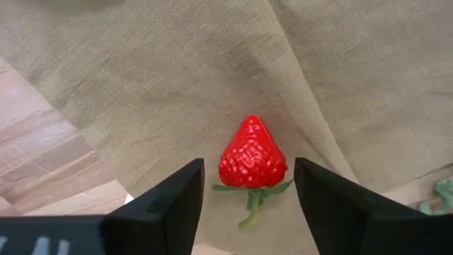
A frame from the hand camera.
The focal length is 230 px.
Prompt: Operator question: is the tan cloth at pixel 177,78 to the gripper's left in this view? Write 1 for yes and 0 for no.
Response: 1

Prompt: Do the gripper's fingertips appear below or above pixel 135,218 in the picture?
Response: above

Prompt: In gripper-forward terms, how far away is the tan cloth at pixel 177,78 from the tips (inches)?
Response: about 0.3in

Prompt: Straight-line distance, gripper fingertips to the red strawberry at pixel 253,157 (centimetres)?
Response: about 1.2cm

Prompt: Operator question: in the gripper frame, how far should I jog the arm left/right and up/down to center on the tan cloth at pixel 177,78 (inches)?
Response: left 1.4in, up 1.6in

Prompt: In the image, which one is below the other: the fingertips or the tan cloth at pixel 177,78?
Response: the fingertips

